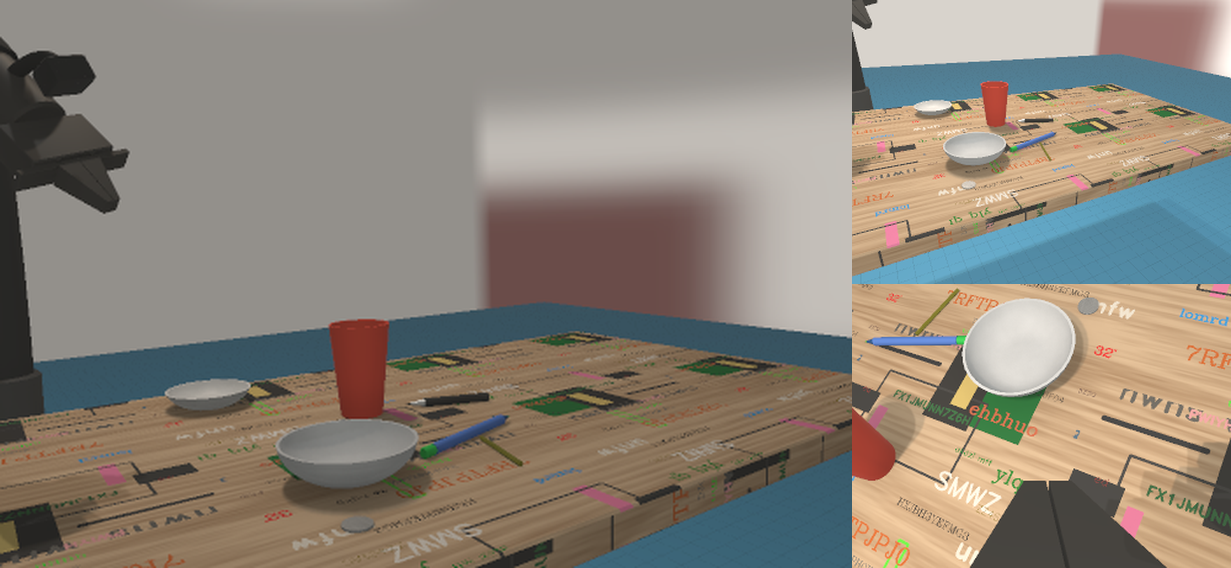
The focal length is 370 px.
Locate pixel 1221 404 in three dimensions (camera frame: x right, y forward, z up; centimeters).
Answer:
(16.4, 35.1, 1.9)

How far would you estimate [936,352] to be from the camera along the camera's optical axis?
0.434 m

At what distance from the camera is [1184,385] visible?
1.196 ft

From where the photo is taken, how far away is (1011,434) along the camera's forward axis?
374mm

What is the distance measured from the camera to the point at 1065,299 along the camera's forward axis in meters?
0.432

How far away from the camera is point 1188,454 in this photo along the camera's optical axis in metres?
0.337

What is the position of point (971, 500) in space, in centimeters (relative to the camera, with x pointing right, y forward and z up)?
(-6.8, 35.2, -7.3)

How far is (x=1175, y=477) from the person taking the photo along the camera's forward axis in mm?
331

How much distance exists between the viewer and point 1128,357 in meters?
0.387

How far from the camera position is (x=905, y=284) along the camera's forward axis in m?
0.491

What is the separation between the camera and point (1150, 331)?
1.297 feet
